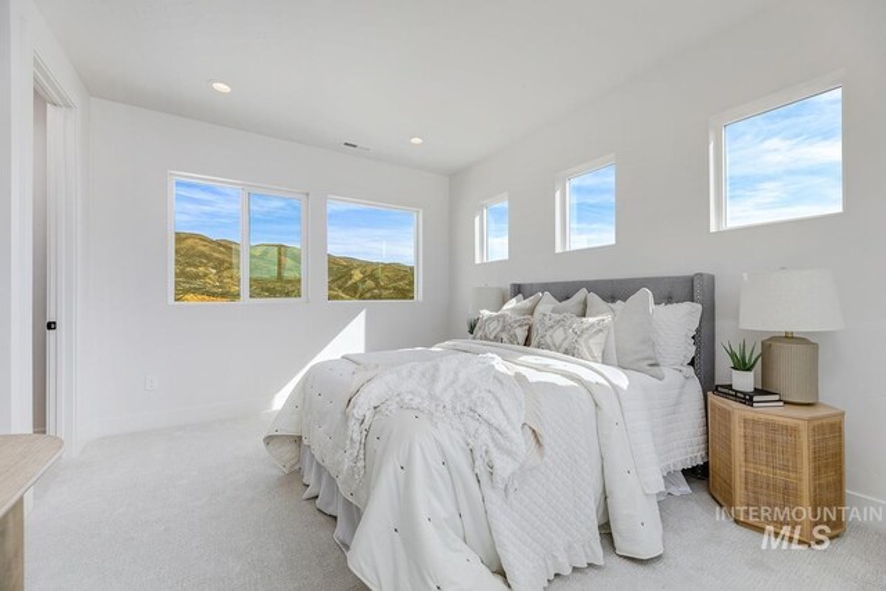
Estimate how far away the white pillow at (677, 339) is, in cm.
235.7
